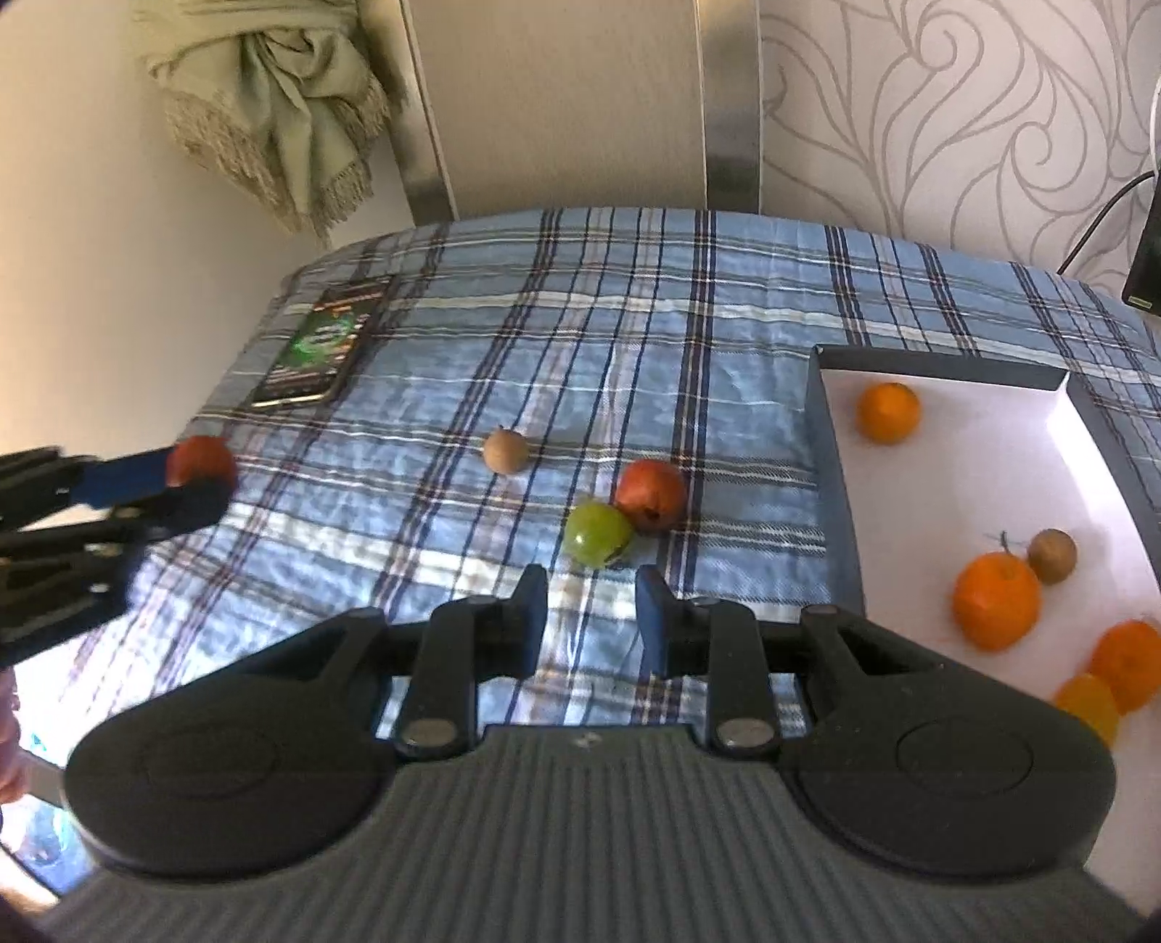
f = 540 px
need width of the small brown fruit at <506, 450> The real-world width of the small brown fruit at <506, 450> is close to 23 mm.
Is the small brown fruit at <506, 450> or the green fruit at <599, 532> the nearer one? Of the small brown fruit at <506, 450> and the green fruit at <599, 532>, nearest the camera position is the green fruit.
